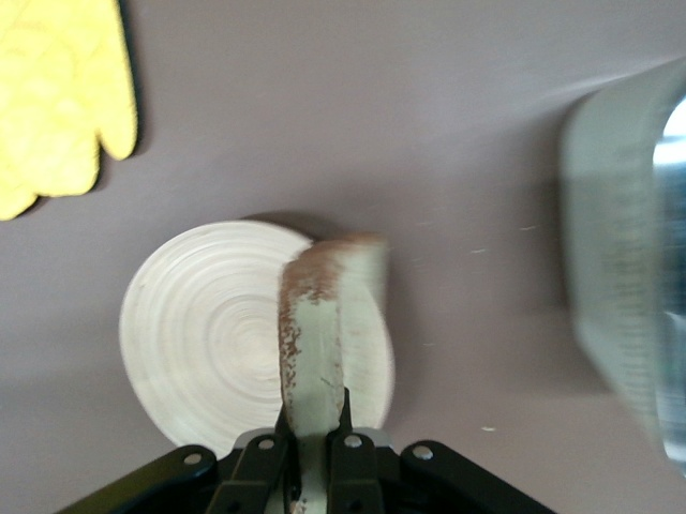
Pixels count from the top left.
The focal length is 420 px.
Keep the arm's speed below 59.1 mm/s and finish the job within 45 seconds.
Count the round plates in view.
There is one round plate.
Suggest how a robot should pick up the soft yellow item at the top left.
Pinch a fold of its fabric.
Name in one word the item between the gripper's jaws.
Bread
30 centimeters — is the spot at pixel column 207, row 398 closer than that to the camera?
No.
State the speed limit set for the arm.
The arm's speed must stay below 59.1 mm/s.
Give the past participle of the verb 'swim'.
Swum
